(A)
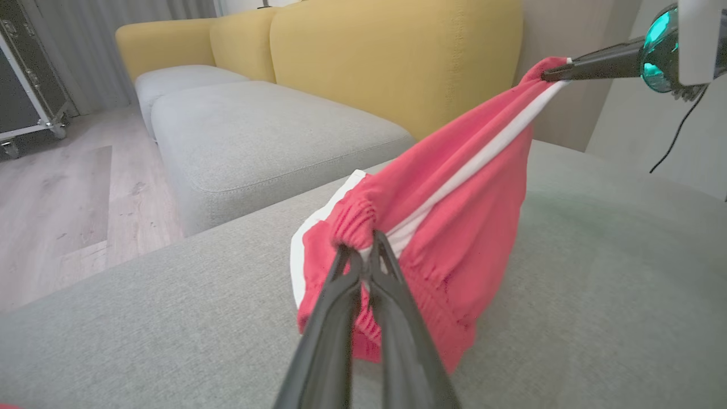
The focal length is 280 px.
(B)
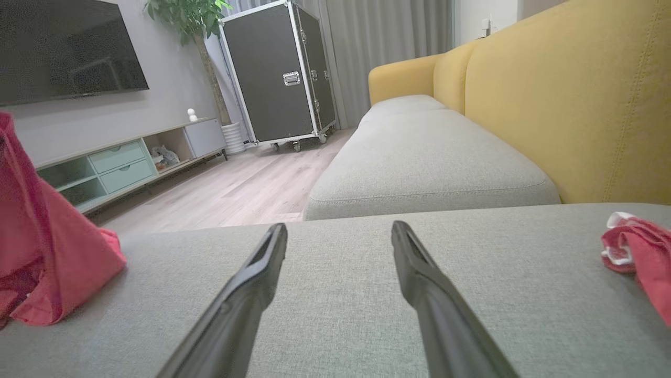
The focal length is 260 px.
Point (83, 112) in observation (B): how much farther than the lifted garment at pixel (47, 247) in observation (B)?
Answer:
1.630 metres
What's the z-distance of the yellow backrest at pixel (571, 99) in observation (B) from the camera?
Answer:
0.488 metres
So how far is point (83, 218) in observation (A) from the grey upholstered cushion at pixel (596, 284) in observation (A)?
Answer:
1.506 metres
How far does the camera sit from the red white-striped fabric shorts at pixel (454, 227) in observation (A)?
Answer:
0.134 metres
